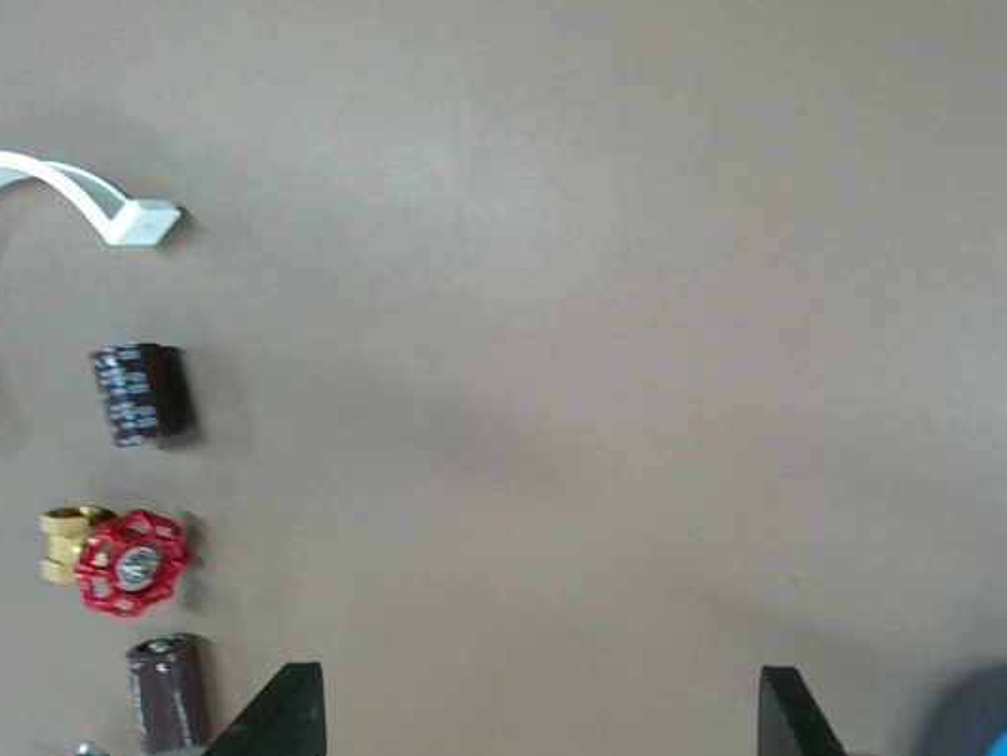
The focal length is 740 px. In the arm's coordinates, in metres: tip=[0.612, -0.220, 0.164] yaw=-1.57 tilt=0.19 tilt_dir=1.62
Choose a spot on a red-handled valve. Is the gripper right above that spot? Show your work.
Red-handled valve: pixel (130, 559)
Where the gripper would land: (634, 530)
Gap right in the image ≈ -0.237 m
Gap up in the image ≈ -0.013 m
Image right, in the arm's axes = (cos(yaw), sin(yaw)) = (cos(-1.57), sin(-1.57)) = (0.001, -1.000)
Image up, in the arm's axes = (-sin(yaw), cos(yaw)) = (1.000, 0.001)
Move = gap right × image right + gap up × image up = -0.237 × (0.001, -1.000) + (-0.013) × (1.000, 0.001) = (-0.013, 0.237) m
Target = tip + move = (0.612, -0.220) + (-0.013, 0.237) = (0.599, 0.017) m
Length of the move = √((-0.013)² + 0.237²) = 0.237 m
Lined up (within 0.02 m)? 0.237 ≥ 0.02, so no
